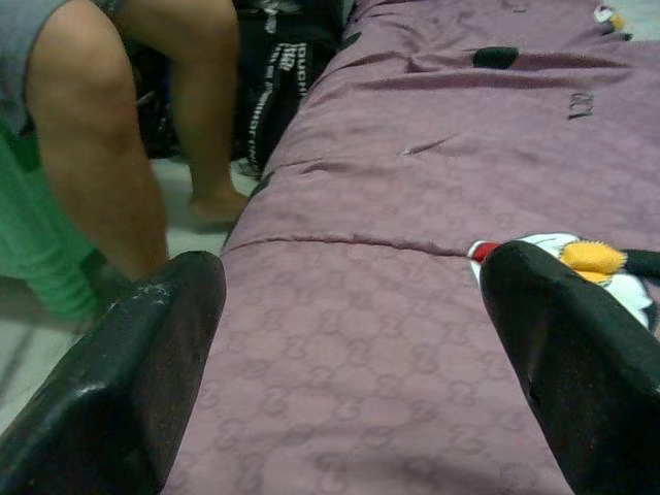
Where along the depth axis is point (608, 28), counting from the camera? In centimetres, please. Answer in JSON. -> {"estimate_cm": 70.3}
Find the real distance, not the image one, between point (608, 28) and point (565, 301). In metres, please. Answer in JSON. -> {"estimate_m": 0.850}
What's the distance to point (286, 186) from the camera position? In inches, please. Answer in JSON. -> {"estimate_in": 14.6}
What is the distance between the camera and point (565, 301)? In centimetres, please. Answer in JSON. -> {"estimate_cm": 7.0}
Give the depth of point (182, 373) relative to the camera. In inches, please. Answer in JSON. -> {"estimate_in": 2.9}
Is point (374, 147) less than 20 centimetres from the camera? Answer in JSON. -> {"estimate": false}
